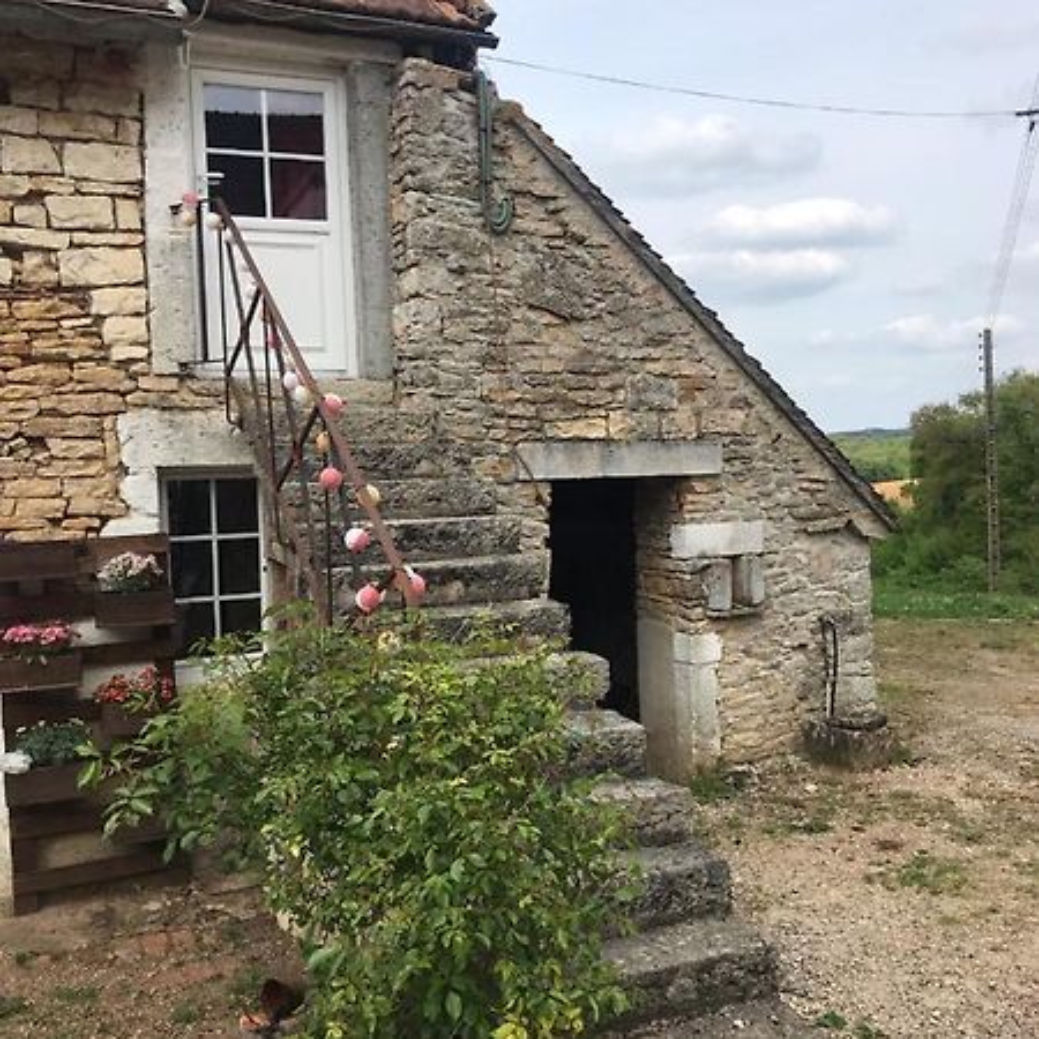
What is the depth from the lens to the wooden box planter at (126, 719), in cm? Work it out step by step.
Opposite edges: (99, 720), (147, 720)
True span parallel to the image plane: about 25.2 cm
Apparent span = 147 - 99 = 48 px
Focal length: about 1060 px
Depth = focal length * true span / apparent span = 1060 * 25.2 / 48 = 556.5 cm
